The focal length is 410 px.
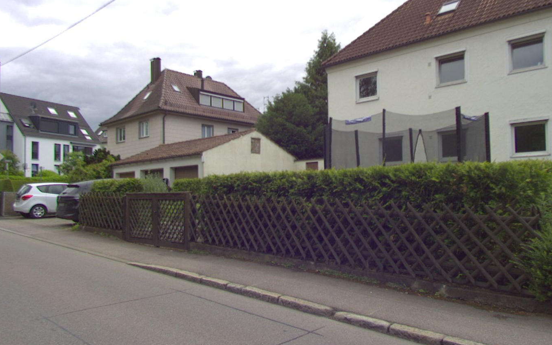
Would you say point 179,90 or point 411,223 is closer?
point 411,223

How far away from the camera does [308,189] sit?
7.28 metres

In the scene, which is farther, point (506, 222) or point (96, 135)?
point (96, 135)

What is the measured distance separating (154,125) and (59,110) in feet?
135

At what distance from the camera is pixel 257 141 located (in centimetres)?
2014

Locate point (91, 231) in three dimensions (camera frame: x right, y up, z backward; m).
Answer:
(-5.73, -1.78, -12.89)

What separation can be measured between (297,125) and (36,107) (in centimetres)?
5100

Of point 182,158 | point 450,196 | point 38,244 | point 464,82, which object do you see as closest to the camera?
point 450,196

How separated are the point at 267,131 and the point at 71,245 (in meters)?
14.1

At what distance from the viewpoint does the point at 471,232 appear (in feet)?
16.5

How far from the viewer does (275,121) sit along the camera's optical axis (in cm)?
2338

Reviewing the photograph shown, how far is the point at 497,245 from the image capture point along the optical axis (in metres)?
5.16

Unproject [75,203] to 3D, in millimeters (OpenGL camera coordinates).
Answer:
(-7079, -1065, -14671)

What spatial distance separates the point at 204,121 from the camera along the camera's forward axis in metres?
32.0

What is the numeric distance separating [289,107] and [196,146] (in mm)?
6051

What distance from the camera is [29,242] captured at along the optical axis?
1120cm

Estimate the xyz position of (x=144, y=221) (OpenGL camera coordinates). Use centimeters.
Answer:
(-412, -149, -1294)

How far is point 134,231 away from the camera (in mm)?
11812

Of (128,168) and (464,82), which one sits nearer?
(464,82)

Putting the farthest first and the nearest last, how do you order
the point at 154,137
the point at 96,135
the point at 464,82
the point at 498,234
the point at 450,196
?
the point at 96,135 → the point at 154,137 → the point at 464,82 → the point at 450,196 → the point at 498,234

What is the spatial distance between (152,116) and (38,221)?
14.3m

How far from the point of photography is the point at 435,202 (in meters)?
5.75

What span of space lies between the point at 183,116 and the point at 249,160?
12759 millimetres
